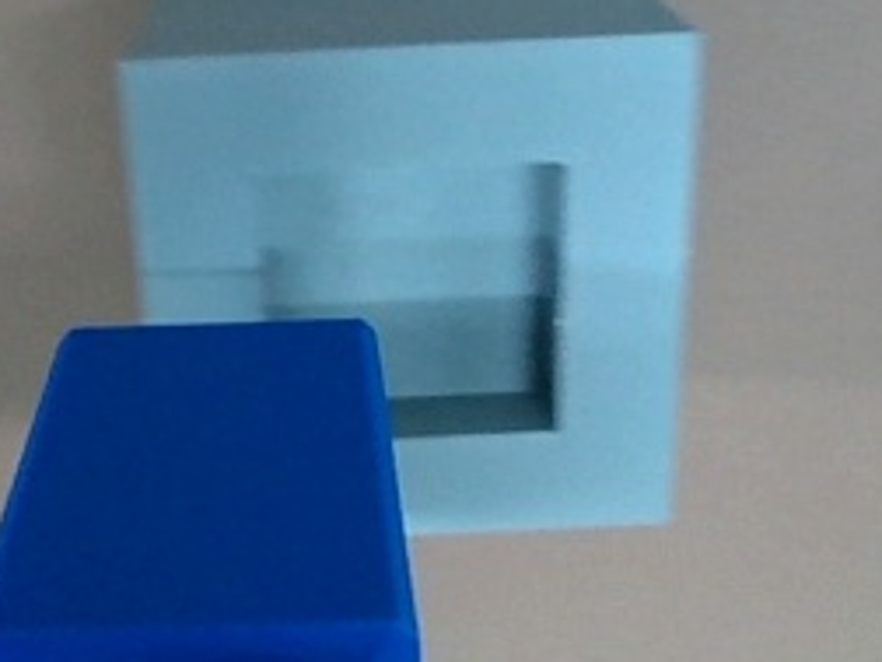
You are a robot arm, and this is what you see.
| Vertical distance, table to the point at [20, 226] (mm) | 0 |
